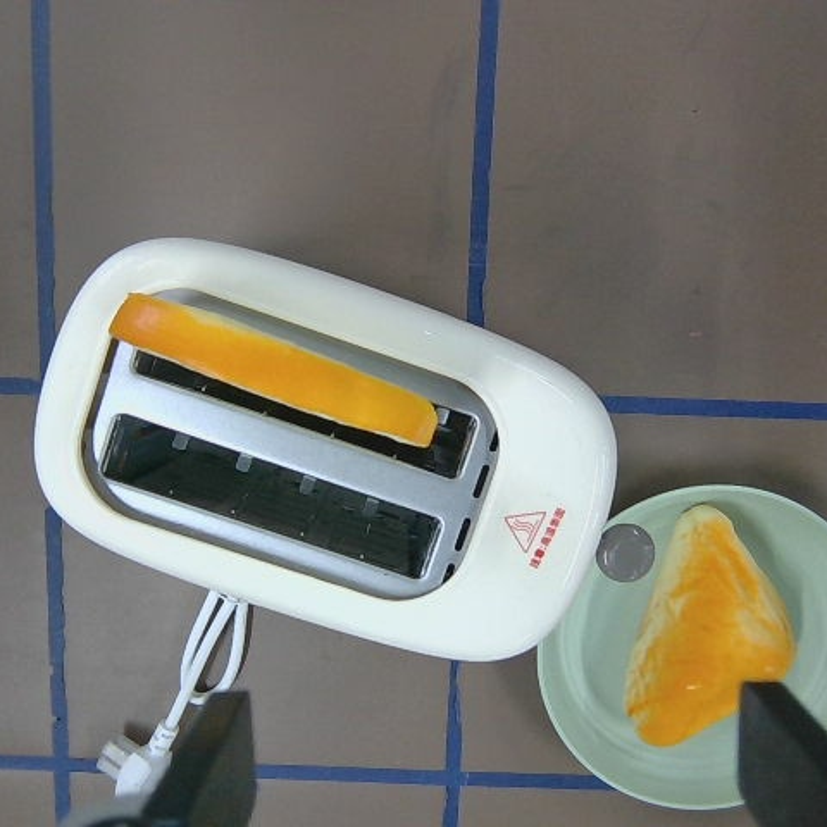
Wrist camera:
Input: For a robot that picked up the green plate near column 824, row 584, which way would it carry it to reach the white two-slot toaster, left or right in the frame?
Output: left
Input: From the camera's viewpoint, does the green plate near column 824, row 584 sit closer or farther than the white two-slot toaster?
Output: farther
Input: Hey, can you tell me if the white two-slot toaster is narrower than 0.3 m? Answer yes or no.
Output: yes
